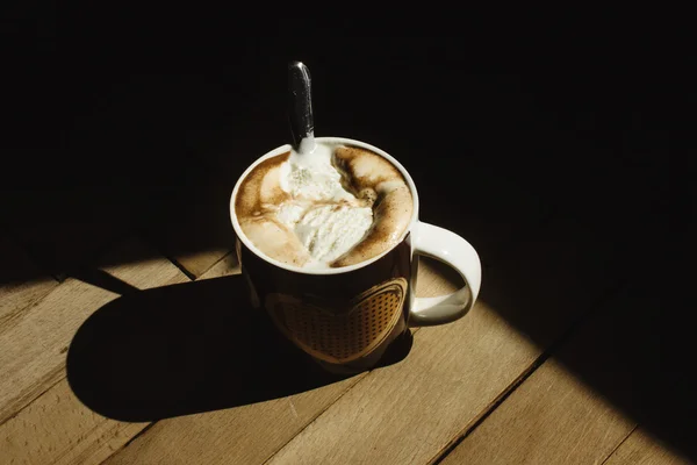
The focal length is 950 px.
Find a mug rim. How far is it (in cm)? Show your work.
Pixel: (330, 269)
Opposite edges: (232, 224), (416, 194)
Span in the image = sqrt((416 - 232)**2 + (224 - 194)**2) = 186 px
Actual span ~ 8.7 cm
Depth = focal length * actual span / span in the image = 950 * 8.7 / 186 = 44.4 cm
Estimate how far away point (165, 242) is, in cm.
54.5
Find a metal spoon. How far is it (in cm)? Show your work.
Pixel: (301, 107)
Opposite edges: (296, 62), (304, 152)
Span in the image = sqrt((304 - 296)**2 + (152 - 62)**2) = 90 px
Actual span ~ 4.3 cm
Depth = focal length * actual span / span in the image = 950 * 4.3 / 90 = 45.4 cm
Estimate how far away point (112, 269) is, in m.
0.534
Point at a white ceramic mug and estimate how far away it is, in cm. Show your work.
Pixel: (360, 288)
Opposite edges: (251, 291), (479, 281)
Span in the image = sqrt((479 - 251)**2 + (291 - 281)**2) = 228 px
Actual span ~ 10.7 cm
Depth = focal length * actual span / span in the image = 950 * 10.7 / 228 = 44.6 cm
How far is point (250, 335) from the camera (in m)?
0.506
